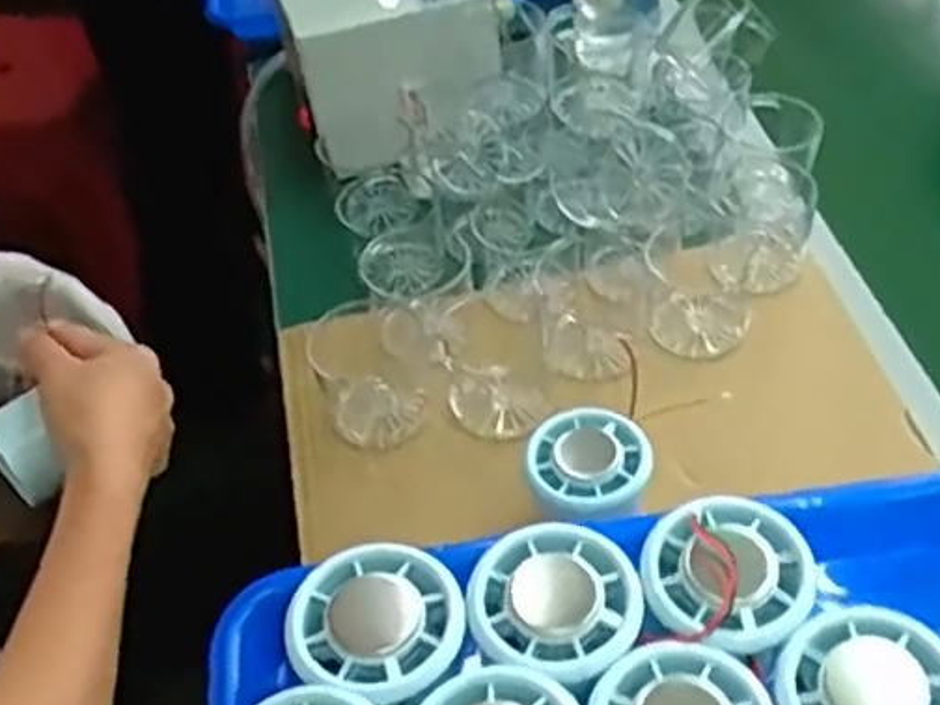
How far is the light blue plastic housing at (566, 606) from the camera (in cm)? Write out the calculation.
Opposite edges: (466, 606), (645, 606)
Actual size ≈ 5.9 cm
Size in pixels = 645 - 466 = 179 px
Focal length ≈ 1080 px
Distance from the camera = focal length · actual size / size in pixels = 1080 · 5.9 / 179 = 35.6 cm
